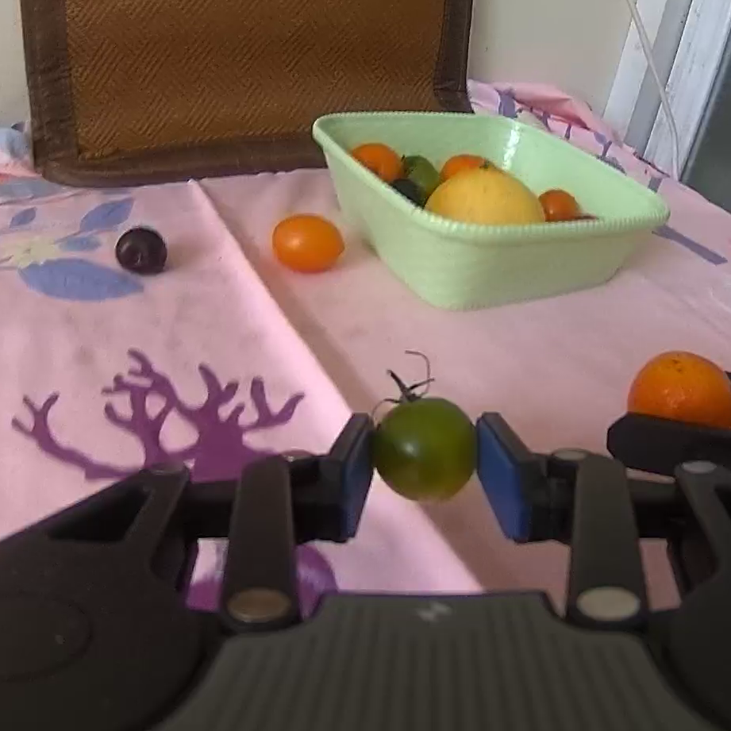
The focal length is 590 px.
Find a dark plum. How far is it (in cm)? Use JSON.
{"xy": [141, 251], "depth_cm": 26.0}
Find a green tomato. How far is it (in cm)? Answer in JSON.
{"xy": [421, 447], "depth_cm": 14.3}
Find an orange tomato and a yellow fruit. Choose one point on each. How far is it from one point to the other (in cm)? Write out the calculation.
Orange tomato: pixel (309, 244), depth: about 28.6 cm
Yellow fruit: pixel (483, 196), depth: about 27.7 cm
Offset across the image: about 8.8 cm
Depth offset = 28.6 - 27.7 = 0.9 cm
Straight-line distance = sqrt(offset across the image^2 + depth offset^2) = sqrt(8.8^2 + 0.9^2) = 8.8 cm
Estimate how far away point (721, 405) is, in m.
0.17
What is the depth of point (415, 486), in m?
0.14
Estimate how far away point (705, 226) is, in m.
0.47
